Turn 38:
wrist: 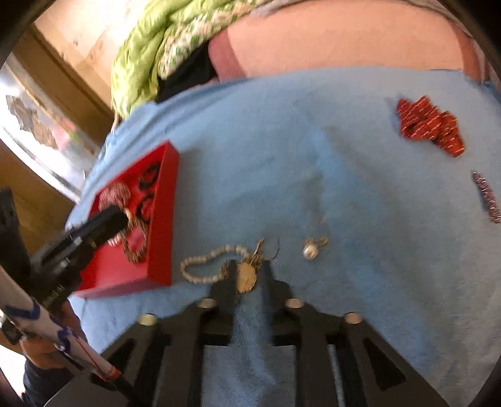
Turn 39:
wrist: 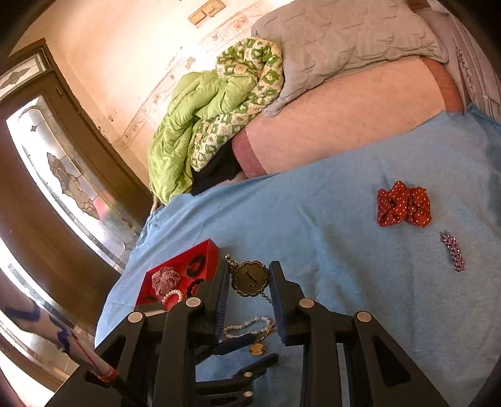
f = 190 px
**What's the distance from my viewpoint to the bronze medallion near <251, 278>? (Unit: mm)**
approximately 120 millimeters

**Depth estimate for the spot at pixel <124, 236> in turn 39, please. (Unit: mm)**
approximately 1053 millimeters

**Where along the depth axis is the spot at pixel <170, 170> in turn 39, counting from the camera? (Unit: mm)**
approximately 721 millimeters

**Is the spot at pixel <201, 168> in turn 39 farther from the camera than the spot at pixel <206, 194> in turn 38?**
yes

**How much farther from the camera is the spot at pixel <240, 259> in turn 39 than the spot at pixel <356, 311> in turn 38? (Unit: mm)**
261 millimeters

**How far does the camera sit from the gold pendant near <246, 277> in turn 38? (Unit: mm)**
approximately 157 millimeters

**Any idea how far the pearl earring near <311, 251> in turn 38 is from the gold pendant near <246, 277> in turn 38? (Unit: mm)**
approximately 58 millimeters

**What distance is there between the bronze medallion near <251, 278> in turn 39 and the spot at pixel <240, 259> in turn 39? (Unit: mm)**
approximately 255 millimeters

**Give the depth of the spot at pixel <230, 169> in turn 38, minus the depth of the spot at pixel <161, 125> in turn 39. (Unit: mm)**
-540 millimeters

